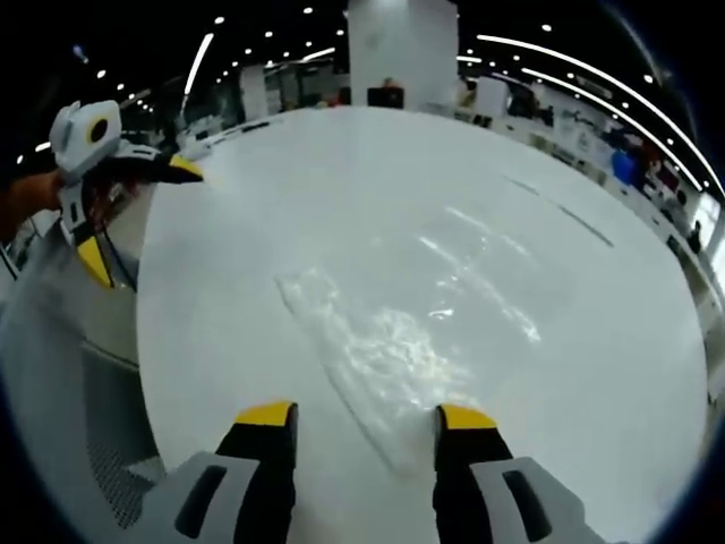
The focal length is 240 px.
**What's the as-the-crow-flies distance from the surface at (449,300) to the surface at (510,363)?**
Roughly 0.06 metres.

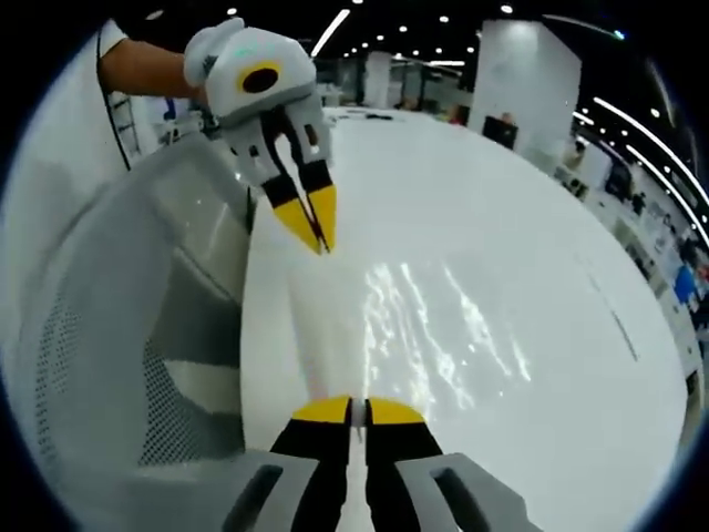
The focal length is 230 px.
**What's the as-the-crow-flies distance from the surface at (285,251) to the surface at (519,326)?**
Roughly 0.30 metres.

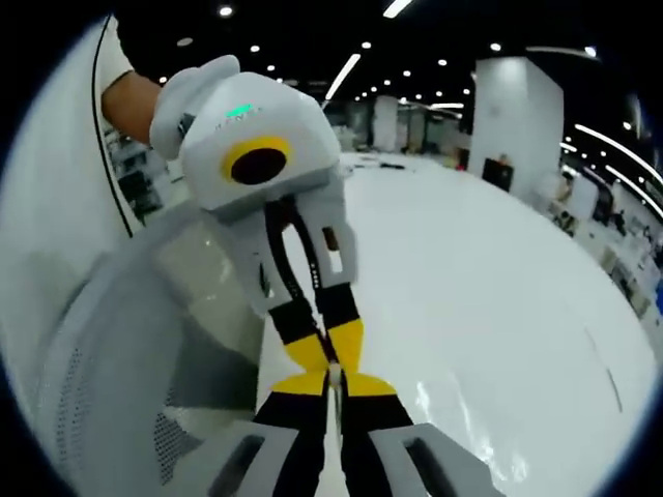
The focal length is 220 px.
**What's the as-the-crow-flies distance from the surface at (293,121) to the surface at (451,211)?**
Roughly 0.53 metres.

